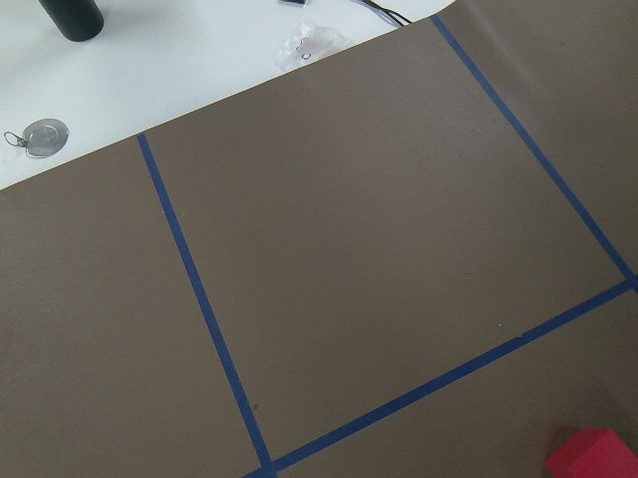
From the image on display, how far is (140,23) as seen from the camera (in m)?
0.731

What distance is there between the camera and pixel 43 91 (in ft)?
2.269

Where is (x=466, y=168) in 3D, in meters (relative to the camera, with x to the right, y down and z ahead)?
(0.166, -0.082, 0.522)

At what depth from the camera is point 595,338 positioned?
450mm

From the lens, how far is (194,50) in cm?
70.8

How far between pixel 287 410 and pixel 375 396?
0.277ft

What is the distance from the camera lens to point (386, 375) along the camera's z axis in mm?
446

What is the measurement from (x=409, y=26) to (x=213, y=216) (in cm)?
35.3

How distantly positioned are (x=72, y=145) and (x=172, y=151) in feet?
0.692

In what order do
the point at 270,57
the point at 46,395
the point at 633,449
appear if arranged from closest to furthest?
the point at 633,449
the point at 46,395
the point at 270,57

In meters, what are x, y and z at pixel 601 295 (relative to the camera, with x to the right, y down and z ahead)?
(0.285, 0.055, 0.465)

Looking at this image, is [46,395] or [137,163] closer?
[46,395]

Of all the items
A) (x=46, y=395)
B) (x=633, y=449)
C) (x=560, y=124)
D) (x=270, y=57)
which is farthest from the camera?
(x=270, y=57)

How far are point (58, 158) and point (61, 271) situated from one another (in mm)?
229

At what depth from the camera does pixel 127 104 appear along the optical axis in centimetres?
67.8

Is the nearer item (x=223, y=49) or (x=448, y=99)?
(x=448, y=99)

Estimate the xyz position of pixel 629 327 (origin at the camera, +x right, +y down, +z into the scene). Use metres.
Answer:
(0.305, 0.085, 0.452)

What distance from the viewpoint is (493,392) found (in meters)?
0.436

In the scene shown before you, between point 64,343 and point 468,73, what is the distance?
0.549 meters

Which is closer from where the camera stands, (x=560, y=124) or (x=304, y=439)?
(x=304, y=439)

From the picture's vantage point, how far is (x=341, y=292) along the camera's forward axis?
1.568 feet

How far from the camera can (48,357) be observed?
467 millimetres

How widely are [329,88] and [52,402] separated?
0.457 meters
